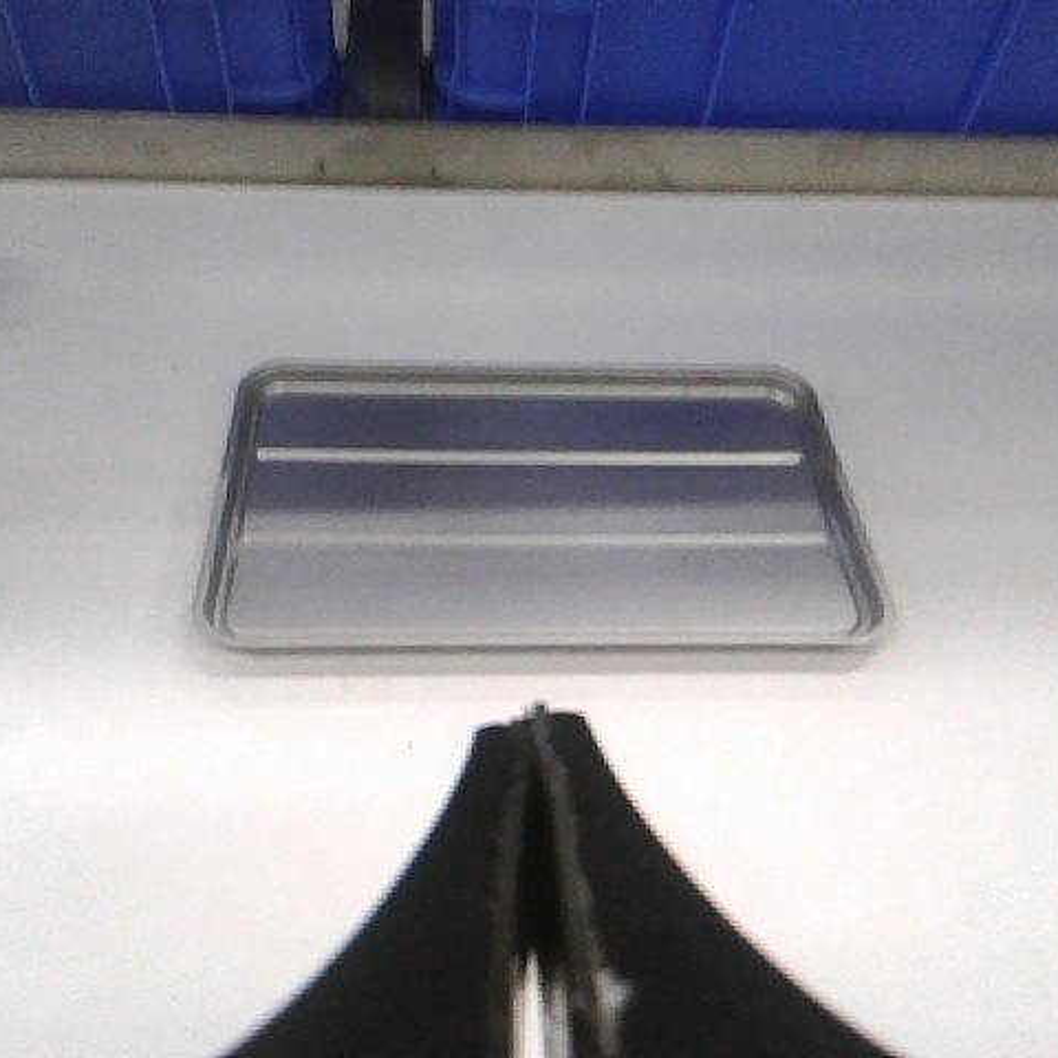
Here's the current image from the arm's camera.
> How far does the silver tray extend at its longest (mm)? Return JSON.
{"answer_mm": 236}
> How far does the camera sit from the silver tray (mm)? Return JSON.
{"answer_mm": 404}
